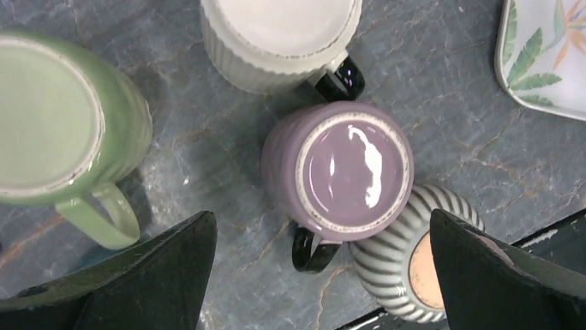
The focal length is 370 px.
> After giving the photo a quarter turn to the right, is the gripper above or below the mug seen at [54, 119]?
below
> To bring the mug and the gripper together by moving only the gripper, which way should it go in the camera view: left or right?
left
